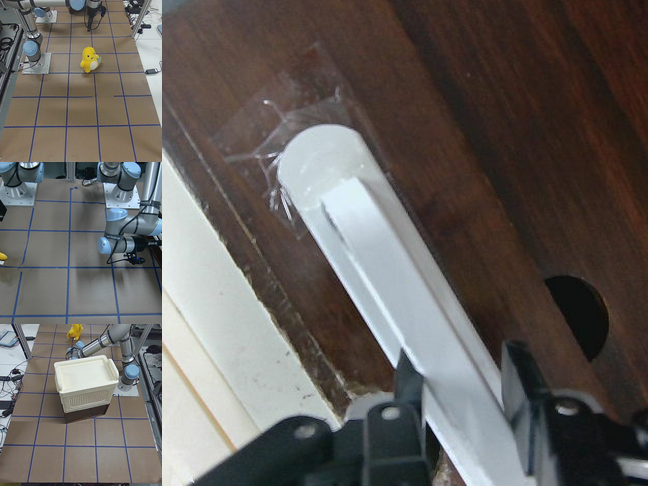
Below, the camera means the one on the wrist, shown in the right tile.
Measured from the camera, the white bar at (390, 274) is 5.3 inches away.
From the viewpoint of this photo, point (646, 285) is 7.5 inches away.
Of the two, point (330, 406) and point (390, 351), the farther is point (330, 406).
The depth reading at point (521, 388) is 4.9 inches.
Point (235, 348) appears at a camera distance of 7.3 inches.
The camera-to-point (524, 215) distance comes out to 7.3 inches.
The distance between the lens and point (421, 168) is 6.9 inches.
